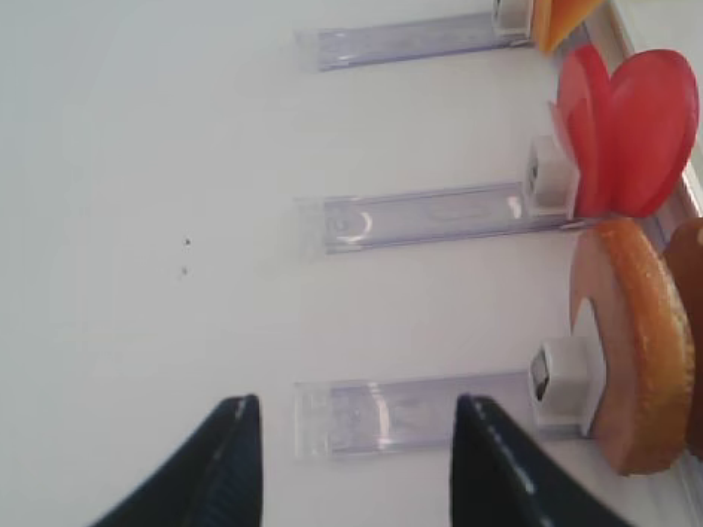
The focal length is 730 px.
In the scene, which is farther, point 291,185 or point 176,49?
point 176,49

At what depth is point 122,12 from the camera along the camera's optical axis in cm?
53.8

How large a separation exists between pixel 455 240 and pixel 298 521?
163mm

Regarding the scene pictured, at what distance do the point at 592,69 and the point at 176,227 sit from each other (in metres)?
0.233

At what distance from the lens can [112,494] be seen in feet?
1.072

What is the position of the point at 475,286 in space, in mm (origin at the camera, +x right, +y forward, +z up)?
(63, 369, -12)

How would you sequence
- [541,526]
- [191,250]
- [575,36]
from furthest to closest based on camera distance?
[575,36]
[191,250]
[541,526]

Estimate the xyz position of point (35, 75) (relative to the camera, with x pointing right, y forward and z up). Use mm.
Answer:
(-219, 506, 130)

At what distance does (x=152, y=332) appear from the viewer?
37.3 cm

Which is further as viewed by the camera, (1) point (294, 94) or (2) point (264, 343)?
(1) point (294, 94)

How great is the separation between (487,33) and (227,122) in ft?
0.591

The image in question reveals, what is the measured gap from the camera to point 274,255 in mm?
393

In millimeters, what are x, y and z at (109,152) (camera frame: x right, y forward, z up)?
(-150, 452, 69)

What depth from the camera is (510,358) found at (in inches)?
13.52

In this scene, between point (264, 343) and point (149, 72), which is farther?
point (149, 72)

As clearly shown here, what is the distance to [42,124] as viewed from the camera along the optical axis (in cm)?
47.5

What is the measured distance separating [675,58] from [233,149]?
0.808 ft

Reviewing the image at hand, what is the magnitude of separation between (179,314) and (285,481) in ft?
0.353

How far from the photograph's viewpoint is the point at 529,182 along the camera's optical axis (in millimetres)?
388

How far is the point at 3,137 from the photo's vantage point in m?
0.471

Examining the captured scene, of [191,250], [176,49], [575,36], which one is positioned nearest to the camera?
[191,250]

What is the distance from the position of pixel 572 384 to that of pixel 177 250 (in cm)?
22.1

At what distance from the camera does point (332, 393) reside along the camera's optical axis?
0.343 m
